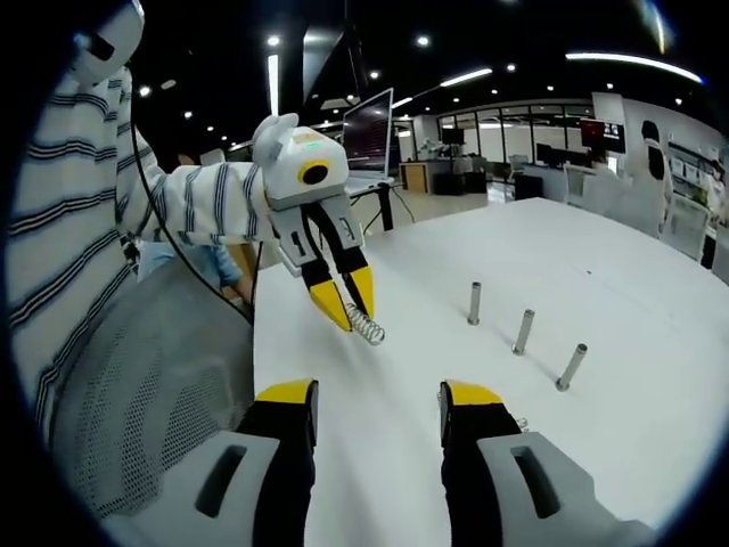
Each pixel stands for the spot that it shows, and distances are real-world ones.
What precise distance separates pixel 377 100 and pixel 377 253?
1.346ft

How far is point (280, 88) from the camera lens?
120.66 inches

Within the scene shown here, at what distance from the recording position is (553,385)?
0.602 feet

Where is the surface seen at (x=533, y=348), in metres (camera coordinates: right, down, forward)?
(0.191, 0.084, 0.236)

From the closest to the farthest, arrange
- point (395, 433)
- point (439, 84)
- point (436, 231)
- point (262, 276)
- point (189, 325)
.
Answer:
point (395, 433) < point (189, 325) < point (262, 276) < point (436, 231) < point (439, 84)

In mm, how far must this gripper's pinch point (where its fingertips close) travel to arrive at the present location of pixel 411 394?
115

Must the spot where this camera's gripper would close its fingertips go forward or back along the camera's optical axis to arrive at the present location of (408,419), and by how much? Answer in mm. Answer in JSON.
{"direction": "forward", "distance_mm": 70}

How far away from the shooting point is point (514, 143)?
4313 mm

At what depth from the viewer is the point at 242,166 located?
0.794ft

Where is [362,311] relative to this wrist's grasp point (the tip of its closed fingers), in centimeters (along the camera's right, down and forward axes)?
(-1.4, -3.2, 8.9)

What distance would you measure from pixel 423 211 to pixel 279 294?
3.521m

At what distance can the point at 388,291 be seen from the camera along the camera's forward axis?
0.401 m

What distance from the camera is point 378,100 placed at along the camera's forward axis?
0.501m

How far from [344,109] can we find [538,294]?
6181 millimetres

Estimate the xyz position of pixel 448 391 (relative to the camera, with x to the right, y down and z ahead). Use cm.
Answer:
(3.2, 4.9, 9.4)

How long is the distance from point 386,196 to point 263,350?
63.3cm

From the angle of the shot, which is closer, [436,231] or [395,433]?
[395,433]

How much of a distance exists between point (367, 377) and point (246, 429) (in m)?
0.200

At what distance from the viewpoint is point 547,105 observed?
330.9 centimetres

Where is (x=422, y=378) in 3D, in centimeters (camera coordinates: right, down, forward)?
(5.0, 10.7, 23.7)

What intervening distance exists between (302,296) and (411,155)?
6.154 meters

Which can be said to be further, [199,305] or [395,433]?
[199,305]

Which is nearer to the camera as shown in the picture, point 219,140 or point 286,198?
point 286,198

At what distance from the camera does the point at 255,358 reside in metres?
0.293

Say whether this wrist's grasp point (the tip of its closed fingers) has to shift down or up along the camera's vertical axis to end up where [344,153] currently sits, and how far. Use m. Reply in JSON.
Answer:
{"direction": "up", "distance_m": 0.168}

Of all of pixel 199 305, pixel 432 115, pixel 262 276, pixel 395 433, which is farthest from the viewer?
pixel 432 115

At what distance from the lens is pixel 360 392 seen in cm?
23.2
